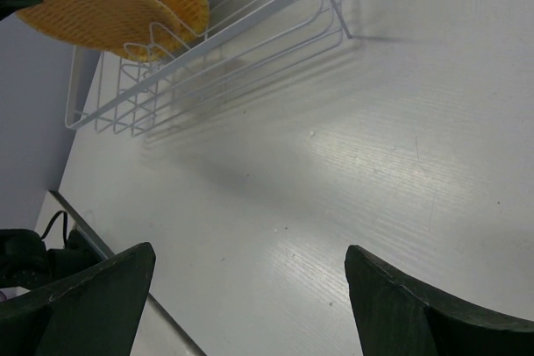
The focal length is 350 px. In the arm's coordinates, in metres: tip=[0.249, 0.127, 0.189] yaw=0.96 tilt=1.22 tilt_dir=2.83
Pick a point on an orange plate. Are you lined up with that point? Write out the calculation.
Orange plate: pixel (104, 22)
Where the gripper would land if lowered straight down: (392, 270)
Gap right in the picture ≈ -0.298 m
Gap up in the picture ≈ 0.325 m
Picture right, in the arm's axes = (cos(yaw), sin(yaw)) = (cos(0.96), sin(0.96)) = (0.574, 0.819)
Picture up, in the arm's axes = (-sin(yaw), cos(yaw)) = (-0.819, 0.574)
Move = gap right × picture right + gap up × picture up = -0.298 × (0.574, 0.819) + 0.325 × (-0.819, 0.574) = (-0.437, -0.058) m
Target = tip + move = (0.249, 0.127) + (-0.437, -0.058) = (-0.188, 0.069) m
Length of the move = √((-0.437)² + (-0.058)²) = 0.441 m
Lined up (within 0.02 m)? 0.441 ≥ 0.02, so no
